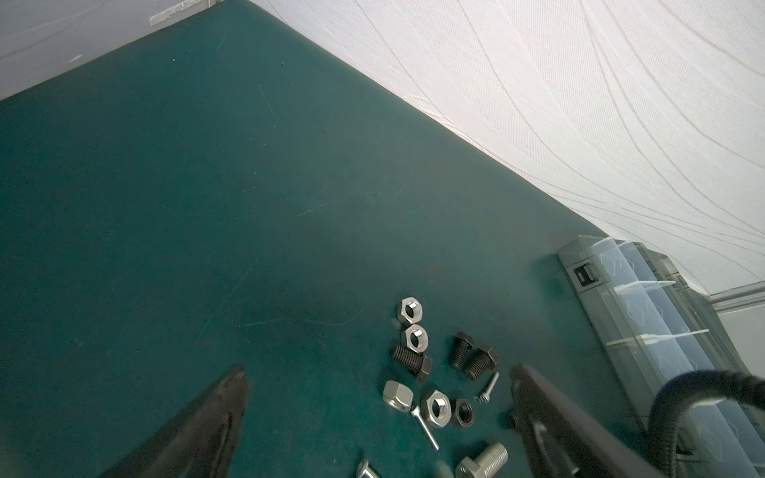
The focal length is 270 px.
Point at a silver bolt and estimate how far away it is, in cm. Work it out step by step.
Location: (482, 397)
Edges: (480, 402), (499, 376)
Span in pixels = √((499 - 480)² + (402 - 376)²) = 32 px
True span ≈ 3.4 cm
Depth = focal length × true span / span in pixels = 270 × 3.4 / 32 = 28.7 cm
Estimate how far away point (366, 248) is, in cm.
29.5
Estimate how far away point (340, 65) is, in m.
0.458
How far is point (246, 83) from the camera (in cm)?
34.2
